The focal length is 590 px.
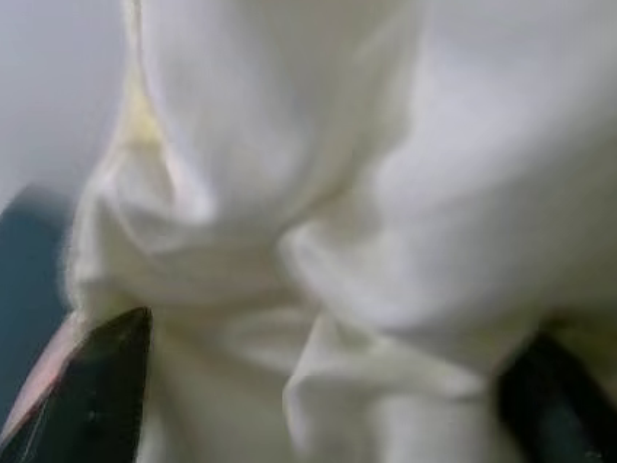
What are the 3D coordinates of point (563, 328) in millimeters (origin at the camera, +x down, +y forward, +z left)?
(14, 87, -37)

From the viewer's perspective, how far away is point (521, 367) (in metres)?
0.08

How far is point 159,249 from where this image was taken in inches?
3.77

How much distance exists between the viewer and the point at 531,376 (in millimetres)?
83

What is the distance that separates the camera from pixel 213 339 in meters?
0.11

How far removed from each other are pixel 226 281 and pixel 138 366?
0.75 inches

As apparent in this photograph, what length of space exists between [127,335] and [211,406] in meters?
0.03

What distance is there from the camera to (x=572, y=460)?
8.0 cm

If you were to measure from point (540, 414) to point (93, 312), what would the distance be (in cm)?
6.8

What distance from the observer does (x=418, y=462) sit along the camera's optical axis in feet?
0.28

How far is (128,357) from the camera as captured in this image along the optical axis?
88 mm

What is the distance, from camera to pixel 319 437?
0.10 m

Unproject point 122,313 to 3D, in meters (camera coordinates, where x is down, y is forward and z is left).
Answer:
(0.013, 0.091, 0.030)

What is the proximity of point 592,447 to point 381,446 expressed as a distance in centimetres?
2.8

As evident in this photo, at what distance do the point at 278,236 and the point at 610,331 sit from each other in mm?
51

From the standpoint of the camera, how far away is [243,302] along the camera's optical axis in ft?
0.32

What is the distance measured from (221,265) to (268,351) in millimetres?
20

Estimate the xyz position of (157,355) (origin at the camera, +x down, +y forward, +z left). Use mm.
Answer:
(22, 102, 27)
